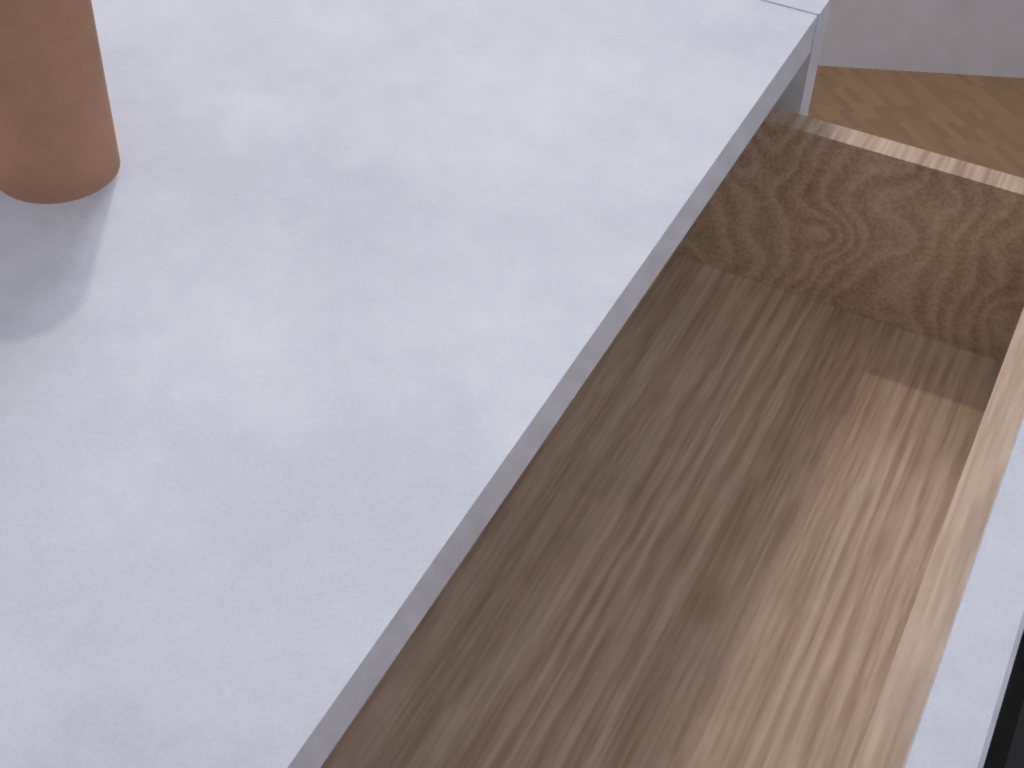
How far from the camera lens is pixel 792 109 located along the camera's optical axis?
16.83 inches

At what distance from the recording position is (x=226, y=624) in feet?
0.803

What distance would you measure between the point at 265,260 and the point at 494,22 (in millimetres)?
118

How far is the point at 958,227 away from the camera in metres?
0.408

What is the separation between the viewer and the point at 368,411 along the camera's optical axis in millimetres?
283

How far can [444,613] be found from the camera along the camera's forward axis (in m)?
0.354

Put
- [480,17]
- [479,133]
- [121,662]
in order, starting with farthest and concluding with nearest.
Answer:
1. [480,17]
2. [479,133]
3. [121,662]

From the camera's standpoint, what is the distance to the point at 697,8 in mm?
406

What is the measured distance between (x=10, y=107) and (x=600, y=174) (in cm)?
13.5

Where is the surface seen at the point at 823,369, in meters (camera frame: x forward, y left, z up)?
(0.424, -0.092, 0.004)

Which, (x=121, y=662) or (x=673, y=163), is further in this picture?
(x=673, y=163)

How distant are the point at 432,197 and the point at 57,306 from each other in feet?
0.290

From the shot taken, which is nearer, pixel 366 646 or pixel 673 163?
pixel 366 646

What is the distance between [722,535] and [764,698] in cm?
5.1

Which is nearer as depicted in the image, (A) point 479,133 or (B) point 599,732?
(B) point 599,732

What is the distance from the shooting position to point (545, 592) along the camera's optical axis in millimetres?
360

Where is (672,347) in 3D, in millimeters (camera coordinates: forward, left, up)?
(429, -48, 11)

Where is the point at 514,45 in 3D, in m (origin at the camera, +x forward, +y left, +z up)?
(0.387, -0.001, 0.091)

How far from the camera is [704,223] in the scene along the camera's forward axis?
448 millimetres

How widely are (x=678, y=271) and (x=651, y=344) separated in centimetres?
3.7

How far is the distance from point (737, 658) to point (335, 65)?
183 millimetres

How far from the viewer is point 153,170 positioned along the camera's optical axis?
13.37 inches

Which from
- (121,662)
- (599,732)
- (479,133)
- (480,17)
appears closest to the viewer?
(121,662)
